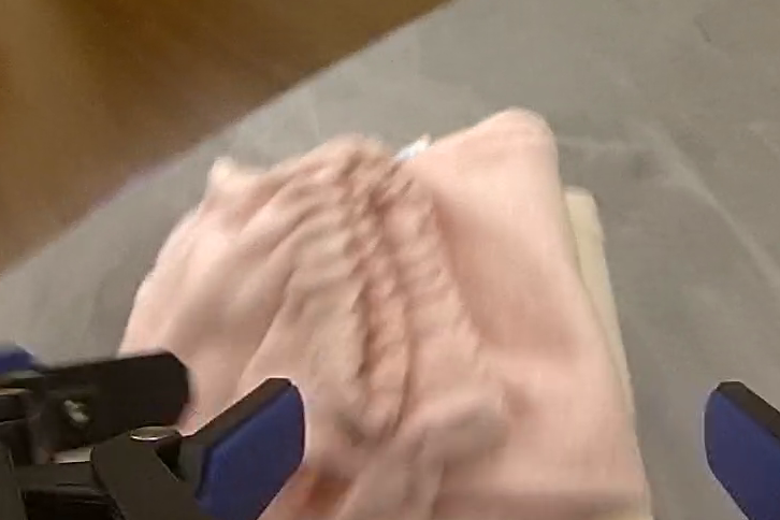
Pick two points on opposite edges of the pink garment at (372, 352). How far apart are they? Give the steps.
Actual size ~ 9.6 cm
Edge pixels: (193, 390), (591, 306)
Size in pixels = sqrt((591 - 193)**2 + (390 - 306)**2) = 407 px
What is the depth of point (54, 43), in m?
1.583
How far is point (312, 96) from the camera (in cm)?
44.9
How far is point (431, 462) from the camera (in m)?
0.149
